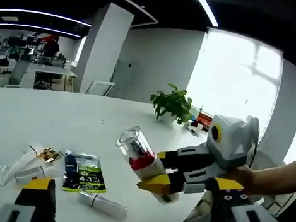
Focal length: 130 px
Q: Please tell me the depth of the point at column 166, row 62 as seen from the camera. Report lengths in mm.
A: about 2942 mm
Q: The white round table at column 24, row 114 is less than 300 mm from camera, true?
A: no
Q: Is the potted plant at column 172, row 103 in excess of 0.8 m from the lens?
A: yes
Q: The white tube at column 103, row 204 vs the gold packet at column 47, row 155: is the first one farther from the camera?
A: no
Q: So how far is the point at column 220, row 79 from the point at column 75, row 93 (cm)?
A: about 241.0 cm
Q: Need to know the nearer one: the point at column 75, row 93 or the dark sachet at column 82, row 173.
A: the dark sachet at column 82, row 173
